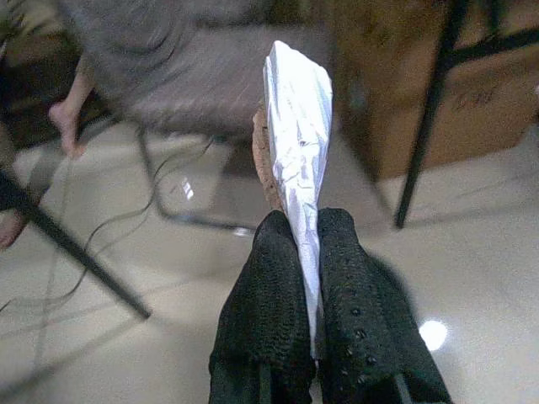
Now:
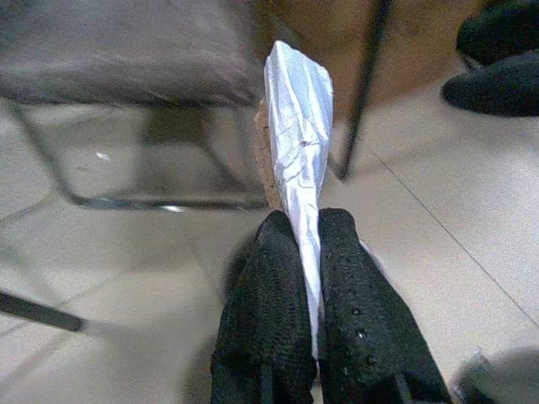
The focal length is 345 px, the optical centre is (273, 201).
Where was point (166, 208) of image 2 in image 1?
[234, 229]
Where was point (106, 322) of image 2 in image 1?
[169, 317]
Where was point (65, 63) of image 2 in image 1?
[181, 103]
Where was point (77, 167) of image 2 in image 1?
[171, 188]
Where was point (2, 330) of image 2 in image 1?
[93, 306]
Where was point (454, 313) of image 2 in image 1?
[502, 378]
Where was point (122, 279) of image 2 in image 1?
[188, 283]
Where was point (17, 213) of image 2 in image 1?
[120, 217]
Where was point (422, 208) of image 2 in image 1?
[477, 265]
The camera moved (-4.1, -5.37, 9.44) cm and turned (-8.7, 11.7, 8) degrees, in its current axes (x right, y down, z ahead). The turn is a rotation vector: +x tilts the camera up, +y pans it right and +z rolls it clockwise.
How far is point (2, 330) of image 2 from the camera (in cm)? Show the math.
Same point in image 1: (93, 306)
Lens distortion: small
Corrected for the turn = (93, 306) rotated by (8.7, -11.7, -8) degrees = (17, 292)
Parallax in y = 292 - 330 = -38 px
Pixels from centre = 292 - 201 = 91 px
Depth = (focal length * move down - pixels from centre * move ahead) / parallax = (345 * (-5.37) - 91 * 9.44) / (-38) = (-1852.65 - 859.04) / (-38) = -2711.69 / (-38) = 71.4 cm
